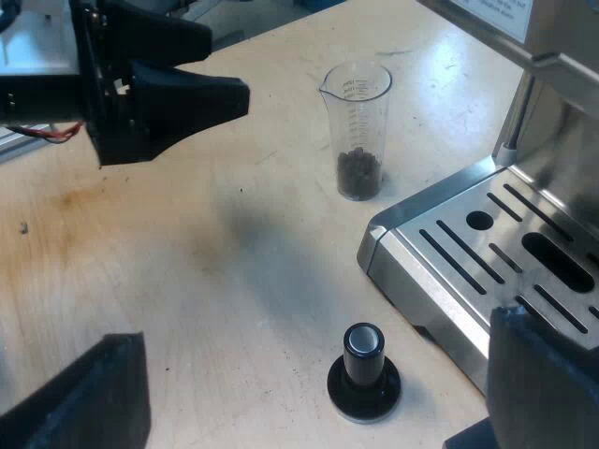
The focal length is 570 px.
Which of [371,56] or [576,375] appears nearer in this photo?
[576,375]

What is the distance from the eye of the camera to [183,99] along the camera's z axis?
0.316 metres

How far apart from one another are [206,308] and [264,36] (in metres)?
0.386

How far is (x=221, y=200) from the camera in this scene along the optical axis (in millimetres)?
524

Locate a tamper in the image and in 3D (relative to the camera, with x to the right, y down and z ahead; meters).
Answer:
(363,373), at (0.035, 0.086, 0.356)

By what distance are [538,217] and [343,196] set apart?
0.553 ft

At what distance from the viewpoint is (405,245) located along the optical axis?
404 mm

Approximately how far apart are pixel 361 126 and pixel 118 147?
0.666ft

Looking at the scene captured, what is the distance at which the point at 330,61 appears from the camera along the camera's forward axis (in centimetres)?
65.0

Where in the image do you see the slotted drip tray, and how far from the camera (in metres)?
[468,256], 0.394 metres

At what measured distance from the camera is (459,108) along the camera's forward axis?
582 millimetres

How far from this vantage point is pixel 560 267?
38.4 cm

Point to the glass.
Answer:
(356, 131)

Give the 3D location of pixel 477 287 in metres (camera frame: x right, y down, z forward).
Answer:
(0.112, 0.035, 0.378)

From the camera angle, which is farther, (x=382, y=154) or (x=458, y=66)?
(x=458, y=66)

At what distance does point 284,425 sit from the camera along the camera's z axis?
0.386 m

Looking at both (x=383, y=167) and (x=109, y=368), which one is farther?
(x=383, y=167)

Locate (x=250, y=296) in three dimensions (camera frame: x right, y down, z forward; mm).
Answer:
(-46, 49, 453)

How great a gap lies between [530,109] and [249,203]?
0.815ft

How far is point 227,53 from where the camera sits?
676mm
